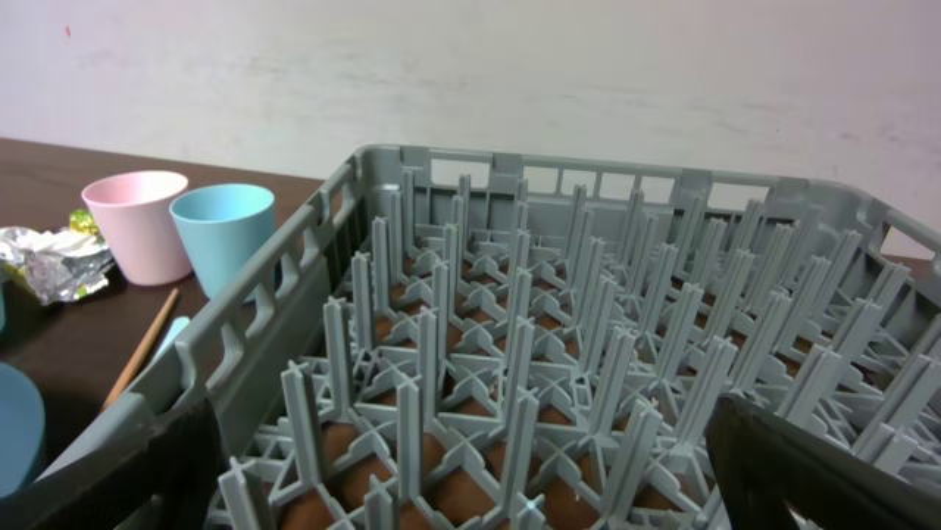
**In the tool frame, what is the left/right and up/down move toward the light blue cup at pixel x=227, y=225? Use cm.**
left 18.0 and down 5.1

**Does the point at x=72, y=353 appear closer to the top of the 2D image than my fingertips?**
yes

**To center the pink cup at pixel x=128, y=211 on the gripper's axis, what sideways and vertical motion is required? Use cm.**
left 26.4 and down 4.5

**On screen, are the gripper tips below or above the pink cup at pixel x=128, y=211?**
below

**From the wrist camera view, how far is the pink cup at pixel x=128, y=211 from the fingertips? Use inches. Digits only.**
15.1

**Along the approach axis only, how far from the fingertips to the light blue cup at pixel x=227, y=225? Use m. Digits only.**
0.261

